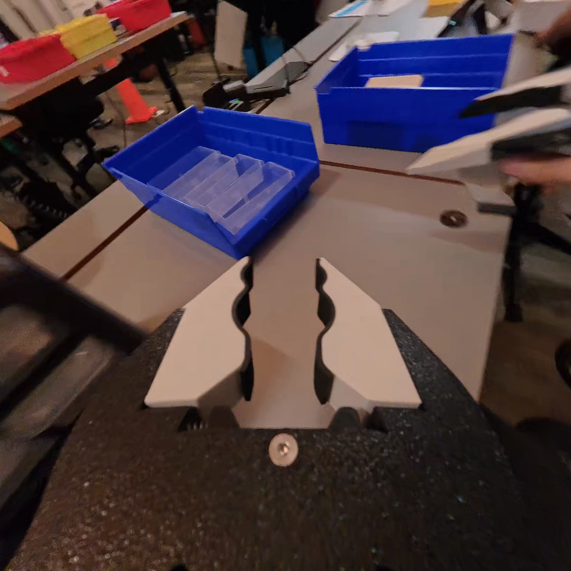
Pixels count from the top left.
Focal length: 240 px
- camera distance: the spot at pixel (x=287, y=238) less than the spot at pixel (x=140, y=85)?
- yes
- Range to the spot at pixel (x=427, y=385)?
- approximately 6.7 cm
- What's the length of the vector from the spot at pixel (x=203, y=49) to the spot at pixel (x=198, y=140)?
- approximately 520.2 cm
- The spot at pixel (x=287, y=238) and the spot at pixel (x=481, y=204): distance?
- approximately 27.7 cm
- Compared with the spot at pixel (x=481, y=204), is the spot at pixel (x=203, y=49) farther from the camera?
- yes
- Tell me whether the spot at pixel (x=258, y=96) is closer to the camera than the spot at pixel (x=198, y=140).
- no
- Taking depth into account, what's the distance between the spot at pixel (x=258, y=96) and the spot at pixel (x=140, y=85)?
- approximately 426.6 cm
